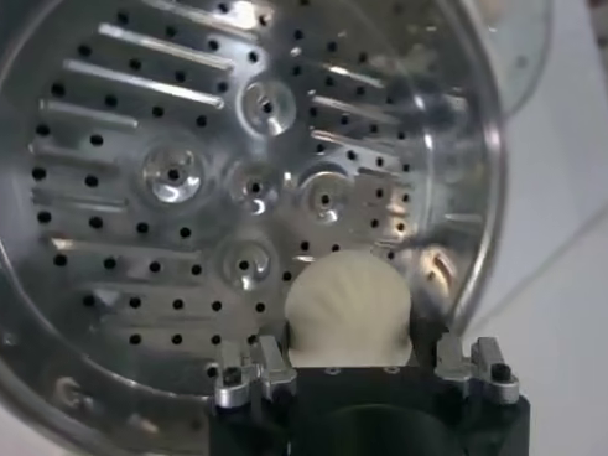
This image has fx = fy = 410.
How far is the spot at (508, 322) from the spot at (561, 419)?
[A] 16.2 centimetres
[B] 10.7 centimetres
A
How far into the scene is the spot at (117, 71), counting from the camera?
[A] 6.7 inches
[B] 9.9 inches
B
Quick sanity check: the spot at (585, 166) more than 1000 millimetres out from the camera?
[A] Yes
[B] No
B
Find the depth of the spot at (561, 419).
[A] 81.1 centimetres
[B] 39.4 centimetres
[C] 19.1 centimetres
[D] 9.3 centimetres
B
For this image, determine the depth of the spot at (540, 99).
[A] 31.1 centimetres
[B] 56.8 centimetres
B
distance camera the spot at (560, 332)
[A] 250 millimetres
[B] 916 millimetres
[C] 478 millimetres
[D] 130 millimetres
C
